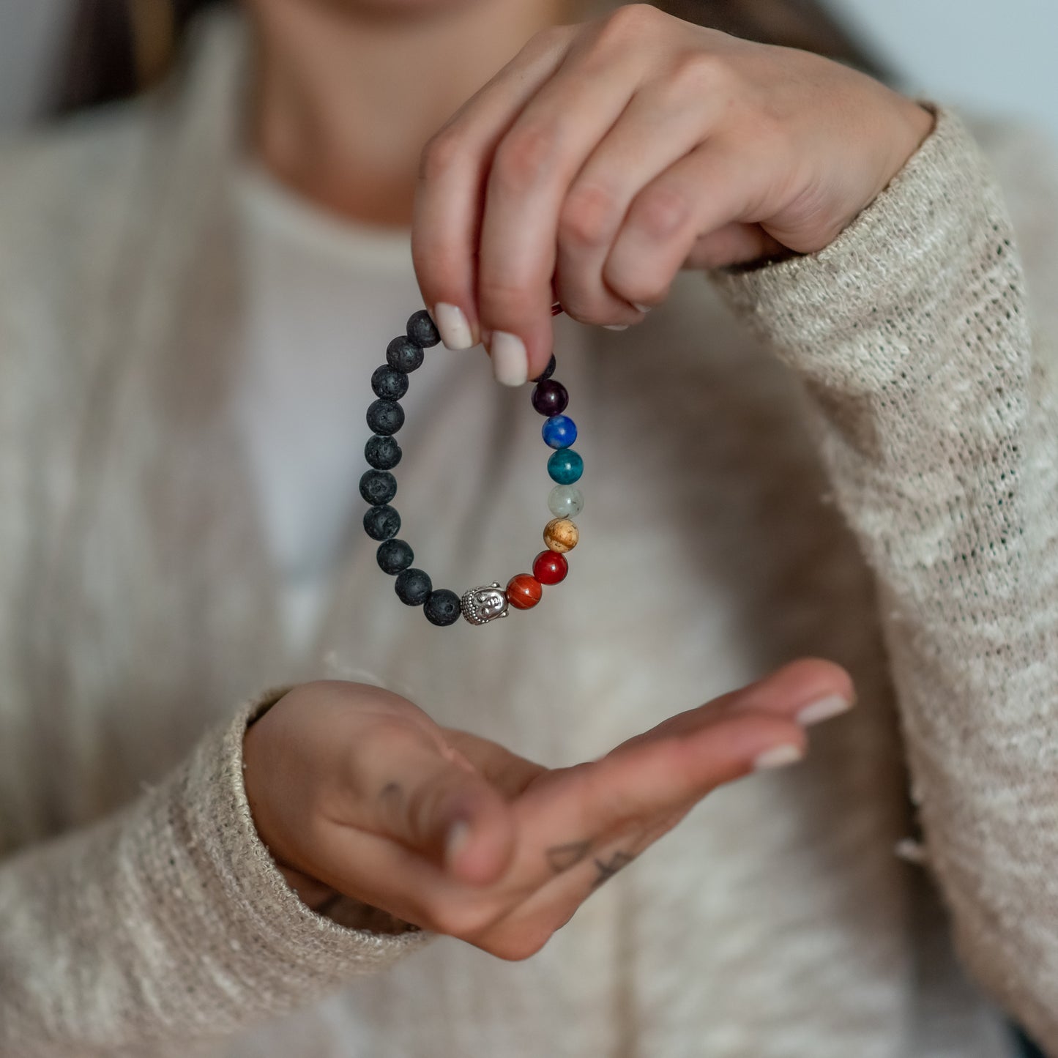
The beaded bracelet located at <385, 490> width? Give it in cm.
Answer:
To fit around the beaded bracelet located at <385, 490>, the fingers should spread 5.1 centimetres.
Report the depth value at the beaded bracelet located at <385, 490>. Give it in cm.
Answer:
Looking through the camera, the beaded bracelet located at <385, 490> is about 36.6 centimetres away.
